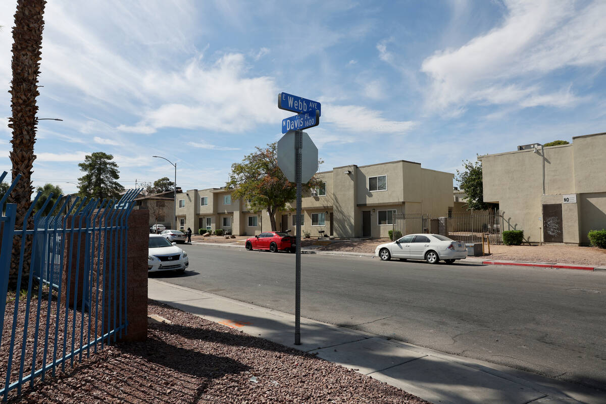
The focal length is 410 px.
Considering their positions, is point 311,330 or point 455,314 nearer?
point 311,330

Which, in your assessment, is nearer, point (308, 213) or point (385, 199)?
point (385, 199)

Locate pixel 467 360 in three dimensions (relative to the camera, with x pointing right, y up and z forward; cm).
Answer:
(219, -210, 538)

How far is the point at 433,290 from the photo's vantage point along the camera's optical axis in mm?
10609

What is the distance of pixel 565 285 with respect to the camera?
11.4 metres

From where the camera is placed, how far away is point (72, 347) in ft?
13.6

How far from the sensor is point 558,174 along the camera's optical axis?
78.1 ft

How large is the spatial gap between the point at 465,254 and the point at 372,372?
1526 centimetres

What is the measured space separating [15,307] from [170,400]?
1.52 metres

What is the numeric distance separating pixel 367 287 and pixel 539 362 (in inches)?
240

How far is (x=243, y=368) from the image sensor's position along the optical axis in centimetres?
455

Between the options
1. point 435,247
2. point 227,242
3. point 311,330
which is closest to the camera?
point 311,330

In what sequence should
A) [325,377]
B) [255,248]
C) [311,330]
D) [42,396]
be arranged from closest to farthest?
[42,396] < [325,377] < [311,330] < [255,248]

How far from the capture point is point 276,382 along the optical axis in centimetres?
423

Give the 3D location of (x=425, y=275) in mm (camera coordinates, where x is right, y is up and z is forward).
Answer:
(4165, -2489, 13742)

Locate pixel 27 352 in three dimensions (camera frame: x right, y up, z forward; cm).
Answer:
(-313, -171, 461)

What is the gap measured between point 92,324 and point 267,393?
306 cm

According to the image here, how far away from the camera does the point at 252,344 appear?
556 cm

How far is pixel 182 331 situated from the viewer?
614cm

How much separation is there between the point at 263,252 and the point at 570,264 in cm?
1727

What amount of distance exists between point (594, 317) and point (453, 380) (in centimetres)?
469

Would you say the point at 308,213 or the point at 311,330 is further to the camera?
the point at 308,213

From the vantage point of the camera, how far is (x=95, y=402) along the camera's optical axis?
3.53 metres
